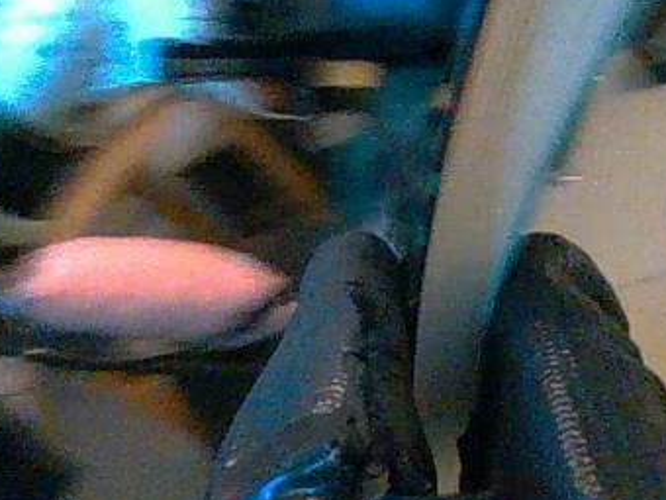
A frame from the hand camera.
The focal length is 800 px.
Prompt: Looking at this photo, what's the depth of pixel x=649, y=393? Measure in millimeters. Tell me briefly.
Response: The z-distance from the camera to pixel x=649, y=393 is 64 millimeters.

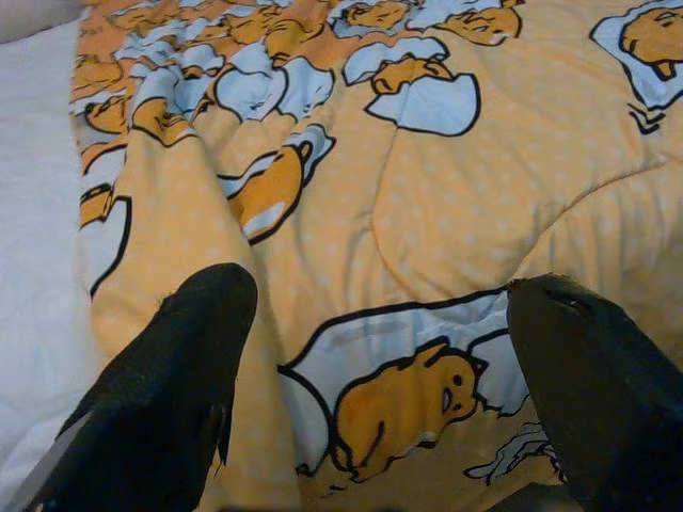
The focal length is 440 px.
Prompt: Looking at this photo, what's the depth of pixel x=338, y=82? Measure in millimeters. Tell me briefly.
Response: The z-distance from the camera to pixel x=338, y=82 is 535 millimeters.

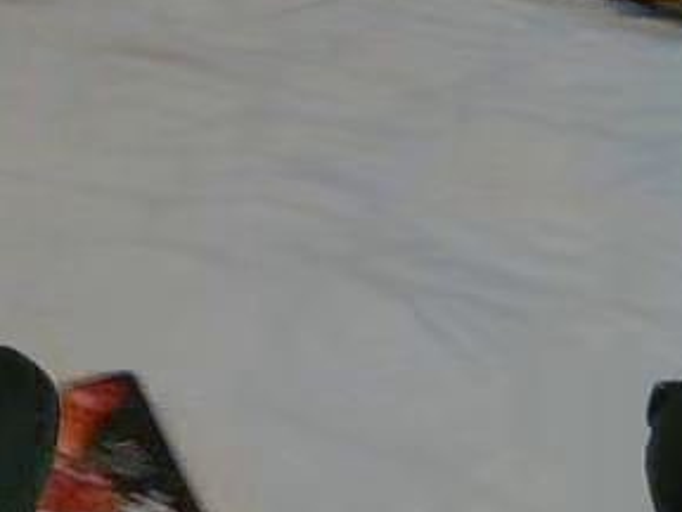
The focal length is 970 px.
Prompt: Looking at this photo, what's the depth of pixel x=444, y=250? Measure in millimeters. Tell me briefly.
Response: The z-distance from the camera to pixel x=444, y=250 is 467 millimeters.

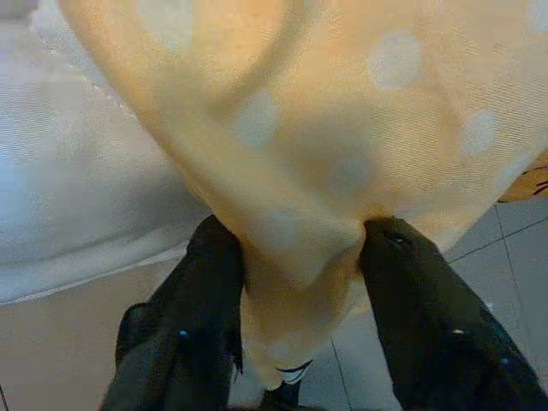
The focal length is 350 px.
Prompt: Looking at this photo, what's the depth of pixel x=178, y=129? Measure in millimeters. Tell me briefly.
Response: The z-distance from the camera to pixel x=178, y=129 is 65 millimeters.

